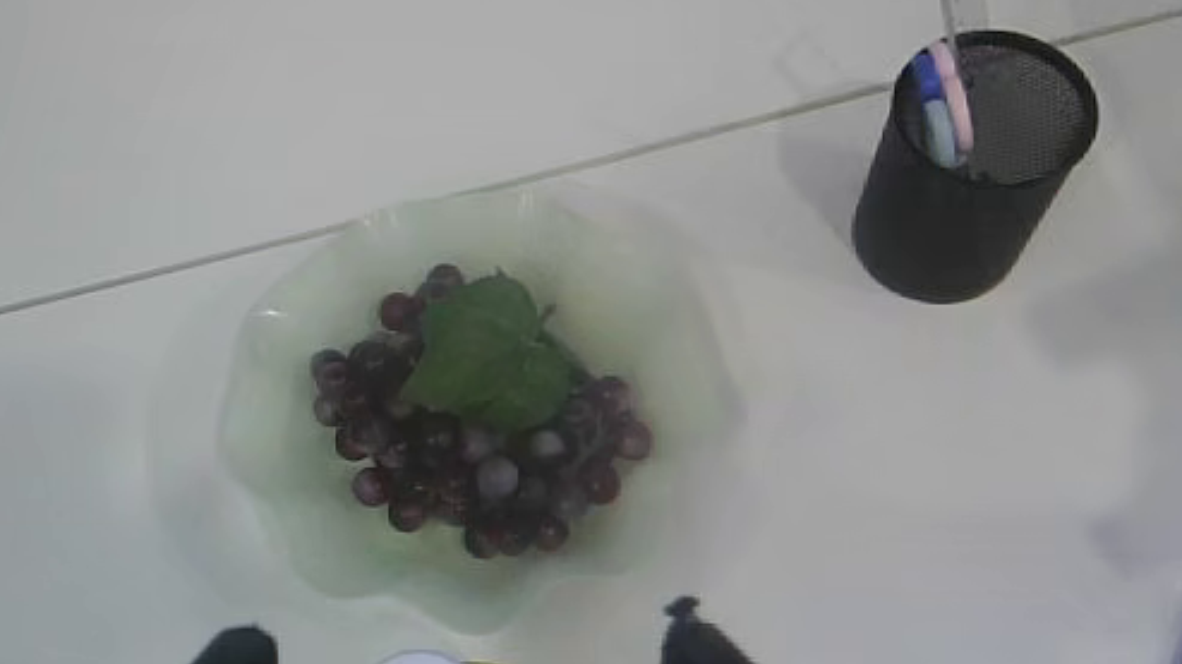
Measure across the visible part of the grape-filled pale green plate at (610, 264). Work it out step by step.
Actual size: about 20.4 cm
Edge pixels: (389, 210), (561, 582)
Size in the image = sqrt((561 - 389)^2 + (582 - 210)^2) = 410 px
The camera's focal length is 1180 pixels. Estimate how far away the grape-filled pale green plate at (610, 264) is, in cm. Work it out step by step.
Depth = focal length * actual size / size in the image = 1180 * 20.4 / 410 = 58.7 cm
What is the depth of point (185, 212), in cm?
67.7
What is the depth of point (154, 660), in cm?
56.6
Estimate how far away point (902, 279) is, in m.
0.585
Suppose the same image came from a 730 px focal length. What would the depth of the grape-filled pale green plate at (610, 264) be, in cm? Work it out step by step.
Depth = focal length * actual size / size in the image = 730 * 20.4 / 410 = 36.3 cm
